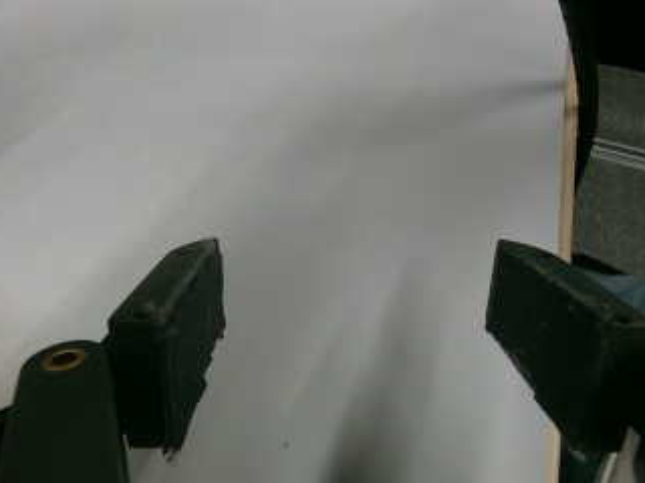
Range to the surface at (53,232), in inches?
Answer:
7.3 inches
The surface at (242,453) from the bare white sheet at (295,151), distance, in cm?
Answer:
14.1 centimeters
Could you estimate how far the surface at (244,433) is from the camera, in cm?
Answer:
13.8 centimeters
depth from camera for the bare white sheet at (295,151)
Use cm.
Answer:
22.1 centimeters
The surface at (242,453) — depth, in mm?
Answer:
135 millimeters
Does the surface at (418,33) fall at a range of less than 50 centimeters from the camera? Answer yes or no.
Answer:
yes
